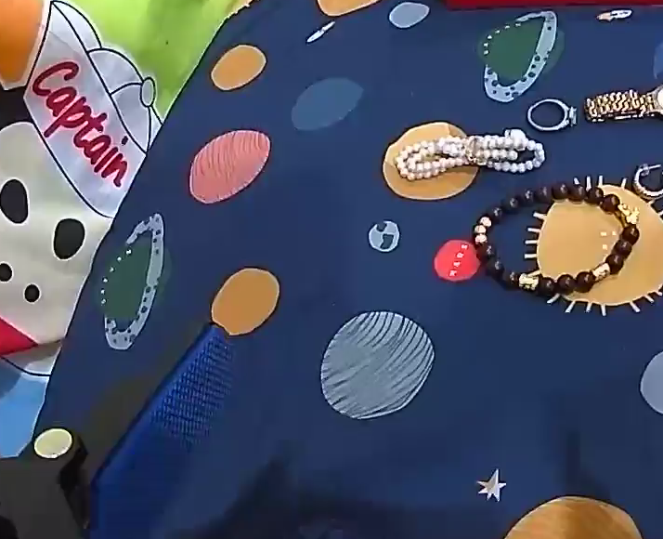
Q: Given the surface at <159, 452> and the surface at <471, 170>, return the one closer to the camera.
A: The surface at <159, 452>
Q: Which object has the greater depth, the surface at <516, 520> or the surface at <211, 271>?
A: The surface at <211, 271>
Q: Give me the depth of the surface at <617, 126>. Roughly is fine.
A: 25 centimetres
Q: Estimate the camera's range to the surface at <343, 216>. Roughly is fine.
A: 26 centimetres
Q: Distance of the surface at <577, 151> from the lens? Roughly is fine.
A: 25 centimetres
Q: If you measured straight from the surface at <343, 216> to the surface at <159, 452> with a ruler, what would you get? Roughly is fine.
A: 18 centimetres
